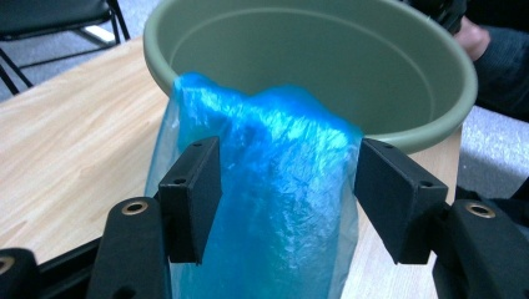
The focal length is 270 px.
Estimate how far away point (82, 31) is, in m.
1.582
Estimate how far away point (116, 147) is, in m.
0.351
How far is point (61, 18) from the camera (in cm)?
88.3
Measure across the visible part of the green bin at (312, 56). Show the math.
True size: about 21.7 cm
Edge pixels: (150, 16), (476, 95)
Size in pixels = sqrt((476 - 150)^2 + (95 - 16)^2) = 335 px
